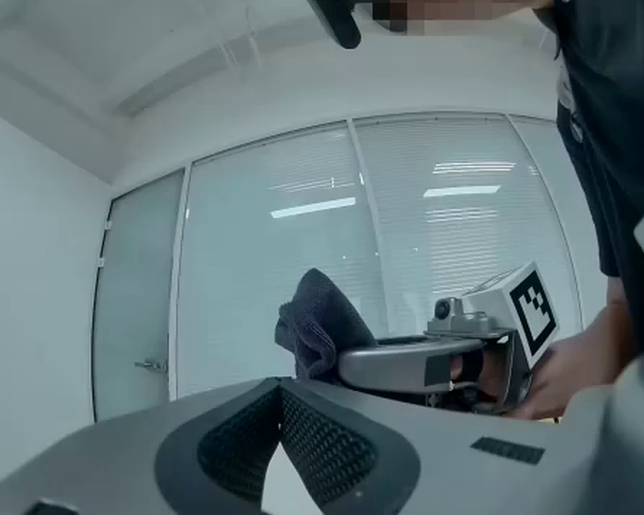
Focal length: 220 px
(1) Ranking pixel (123, 114) and pixel (345, 104) by distance from the camera, which comes out farther?
Solution: Pixel (123, 114)
(2) How far from pixel (188, 371) is pixel (122, 341) (m)?
Solution: About 0.605 meters
(3) How much distance lies between pixel (461, 176) and pixel (345, 104), point to point (m)?
Solution: About 0.801 meters
(4) Check whether the distance from the camera to pixel (165, 365) is below 2 meters.
Solution: Yep
(5) What is the distance between the camera and pixel (188, 371) (m)?
Solution: About 0.897 meters
(6) From this vantage point, how far off is pixel (243, 328) (m)?
Solution: About 0.939 meters
(7) Depth to pixel (122, 341), please. Measure in m.
Solution: About 0.973 meters
(8) What depth does the camera see pixel (461, 176) at (m)?
Solution: About 1.015 meters
